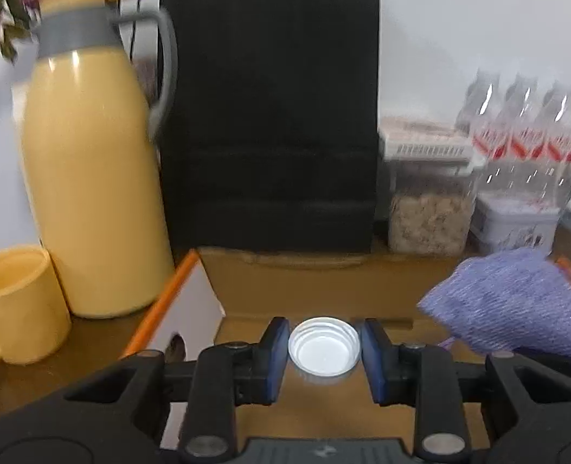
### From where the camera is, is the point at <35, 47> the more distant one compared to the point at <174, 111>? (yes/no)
yes

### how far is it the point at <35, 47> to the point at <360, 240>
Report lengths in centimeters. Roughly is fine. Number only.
59

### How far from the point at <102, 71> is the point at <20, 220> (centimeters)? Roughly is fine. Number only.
49

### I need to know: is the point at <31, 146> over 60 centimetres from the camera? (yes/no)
no

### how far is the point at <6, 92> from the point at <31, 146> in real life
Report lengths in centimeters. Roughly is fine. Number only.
39

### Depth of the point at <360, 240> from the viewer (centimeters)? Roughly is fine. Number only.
48

